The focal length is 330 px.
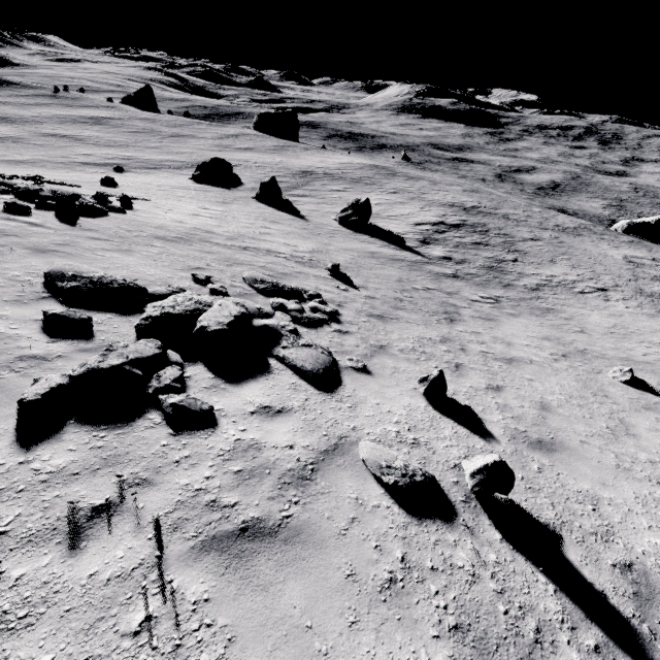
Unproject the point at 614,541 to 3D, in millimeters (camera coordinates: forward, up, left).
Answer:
(4707, -3023, -4052)

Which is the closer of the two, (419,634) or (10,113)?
(419,634)

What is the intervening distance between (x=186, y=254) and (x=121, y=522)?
32.2ft

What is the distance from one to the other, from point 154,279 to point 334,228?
17.6m

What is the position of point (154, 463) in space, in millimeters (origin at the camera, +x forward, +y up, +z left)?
(3754, -1519, 2000)

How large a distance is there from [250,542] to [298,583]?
585mm

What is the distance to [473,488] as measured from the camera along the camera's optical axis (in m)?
4.53

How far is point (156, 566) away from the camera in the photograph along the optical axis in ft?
9.41

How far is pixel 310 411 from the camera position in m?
5.39

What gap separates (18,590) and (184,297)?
18.2 ft

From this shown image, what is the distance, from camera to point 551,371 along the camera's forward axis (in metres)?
10.3

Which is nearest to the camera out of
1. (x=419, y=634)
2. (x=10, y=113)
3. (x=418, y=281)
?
(x=419, y=634)

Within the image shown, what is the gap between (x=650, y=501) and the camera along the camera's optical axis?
5.73 m

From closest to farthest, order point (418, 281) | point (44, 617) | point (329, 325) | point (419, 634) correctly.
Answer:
point (44, 617) < point (419, 634) < point (329, 325) < point (418, 281)

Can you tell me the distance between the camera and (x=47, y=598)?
251 centimetres

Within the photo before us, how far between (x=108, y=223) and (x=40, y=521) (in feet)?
40.5

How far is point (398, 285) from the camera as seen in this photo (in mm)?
15523

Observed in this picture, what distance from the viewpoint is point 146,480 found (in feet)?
11.7

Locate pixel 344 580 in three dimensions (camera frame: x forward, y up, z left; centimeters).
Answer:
(319, -242, -14)

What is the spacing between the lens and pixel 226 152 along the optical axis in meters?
54.8

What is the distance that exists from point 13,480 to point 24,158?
1966 inches

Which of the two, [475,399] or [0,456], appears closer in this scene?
[0,456]

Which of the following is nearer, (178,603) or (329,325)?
(178,603)
